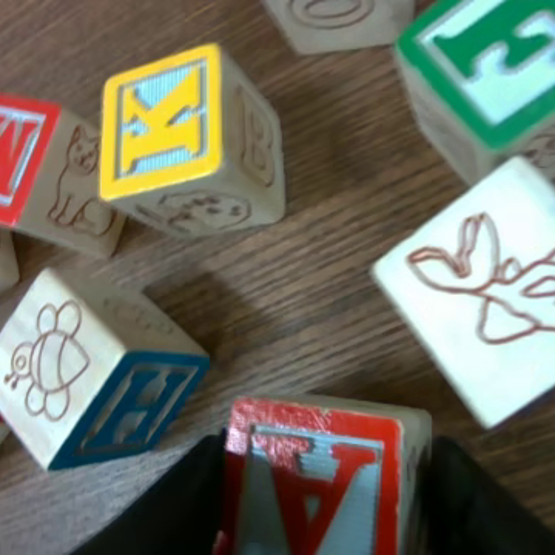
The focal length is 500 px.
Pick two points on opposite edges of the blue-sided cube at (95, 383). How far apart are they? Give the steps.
Actual size ≈ 4.2 cm
Edges: (6, 322), (164, 430)
Size in pixels = √((164 - 6)² + (430 - 322)²) = 191 px
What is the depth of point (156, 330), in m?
0.11
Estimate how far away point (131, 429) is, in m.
0.11
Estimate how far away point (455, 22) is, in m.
0.09
